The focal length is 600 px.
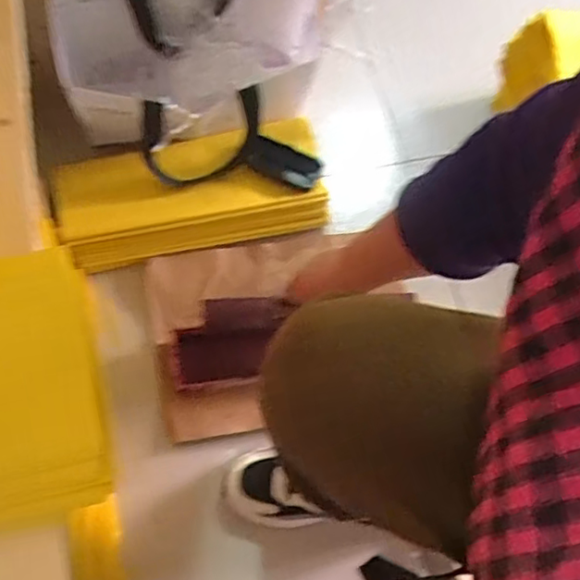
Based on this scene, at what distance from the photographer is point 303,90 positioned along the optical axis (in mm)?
850

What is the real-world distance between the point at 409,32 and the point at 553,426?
109.7 cm

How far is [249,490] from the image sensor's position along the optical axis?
0.707m

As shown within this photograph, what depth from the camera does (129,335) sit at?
783 mm

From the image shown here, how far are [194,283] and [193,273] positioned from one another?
0.015 m

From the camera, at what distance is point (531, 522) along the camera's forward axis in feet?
0.696

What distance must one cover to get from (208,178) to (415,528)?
1.876 feet

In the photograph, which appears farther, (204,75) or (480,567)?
(204,75)

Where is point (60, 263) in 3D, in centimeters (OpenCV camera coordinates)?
(-13.8, -1.6, 35.3)

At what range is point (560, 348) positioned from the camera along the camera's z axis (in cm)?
22.9

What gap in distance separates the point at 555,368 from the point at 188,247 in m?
0.675

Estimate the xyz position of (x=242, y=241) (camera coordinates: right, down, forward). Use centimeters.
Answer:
(-7.0, -6.8, 87.0)

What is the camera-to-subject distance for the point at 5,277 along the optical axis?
336 millimetres

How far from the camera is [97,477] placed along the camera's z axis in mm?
316

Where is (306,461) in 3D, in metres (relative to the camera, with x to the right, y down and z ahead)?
(0.010, 0.115, 0.397)

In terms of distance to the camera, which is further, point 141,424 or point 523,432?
point 141,424

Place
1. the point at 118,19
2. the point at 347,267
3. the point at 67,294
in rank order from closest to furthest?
the point at 67,294, the point at 347,267, the point at 118,19

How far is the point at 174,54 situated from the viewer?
87.4cm

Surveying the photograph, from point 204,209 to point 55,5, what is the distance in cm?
30.7

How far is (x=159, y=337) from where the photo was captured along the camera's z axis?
2.633ft

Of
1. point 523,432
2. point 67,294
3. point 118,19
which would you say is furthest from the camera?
point 118,19

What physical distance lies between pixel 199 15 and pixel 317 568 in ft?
2.380

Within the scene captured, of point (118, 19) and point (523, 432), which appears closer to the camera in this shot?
point (523, 432)
